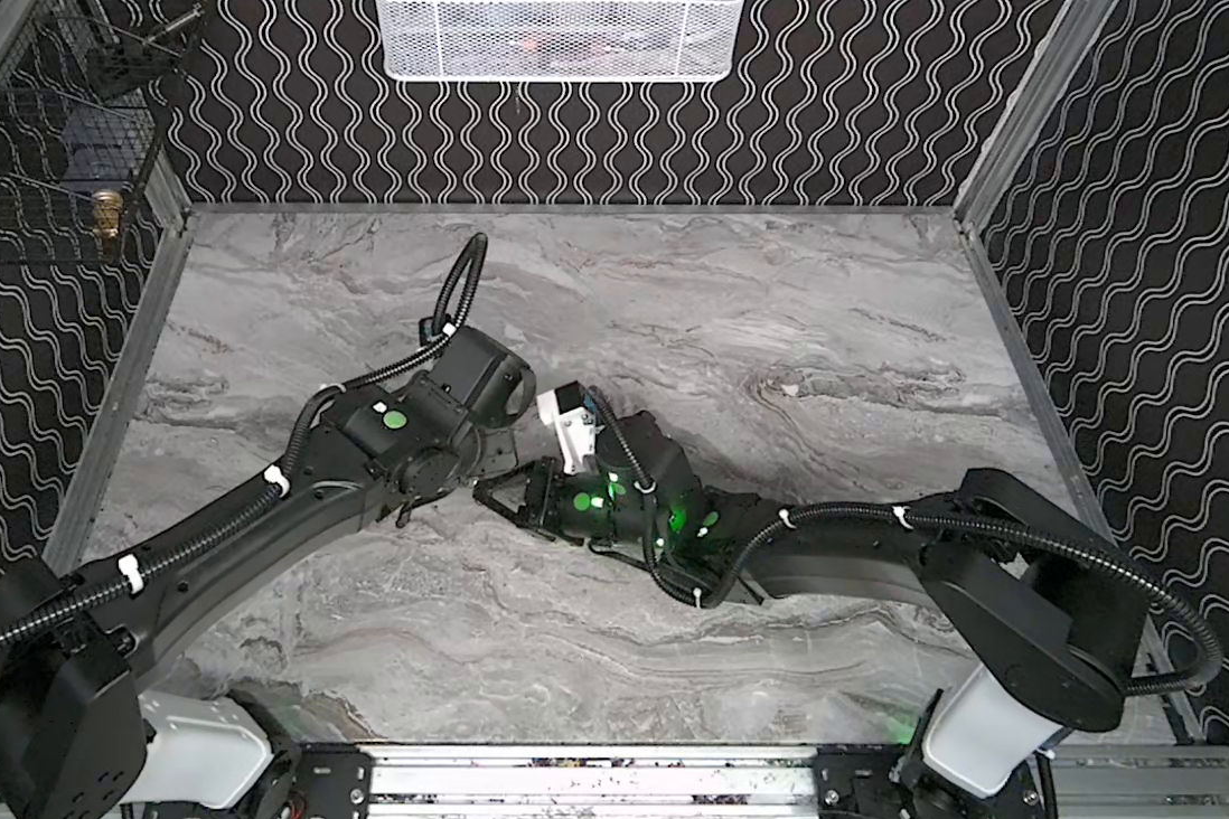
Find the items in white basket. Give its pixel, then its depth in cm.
(552, 53), 90.8 cm
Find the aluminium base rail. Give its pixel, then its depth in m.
(599, 793), 0.769 m
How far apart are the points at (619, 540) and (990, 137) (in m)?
0.831
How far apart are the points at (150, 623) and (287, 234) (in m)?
0.817
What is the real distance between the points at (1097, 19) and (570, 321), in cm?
72.2
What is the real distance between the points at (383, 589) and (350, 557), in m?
0.051
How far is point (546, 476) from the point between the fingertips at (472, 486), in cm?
11.2
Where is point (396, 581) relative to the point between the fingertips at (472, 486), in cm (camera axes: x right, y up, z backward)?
-8.5, -11.6, -7.0
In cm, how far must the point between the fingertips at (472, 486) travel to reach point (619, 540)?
16.4
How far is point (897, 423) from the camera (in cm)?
100.9
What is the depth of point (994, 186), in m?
1.194
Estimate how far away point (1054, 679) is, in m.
0.458
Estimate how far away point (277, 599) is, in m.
0.874
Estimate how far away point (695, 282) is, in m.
1.146
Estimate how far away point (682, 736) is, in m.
0.793
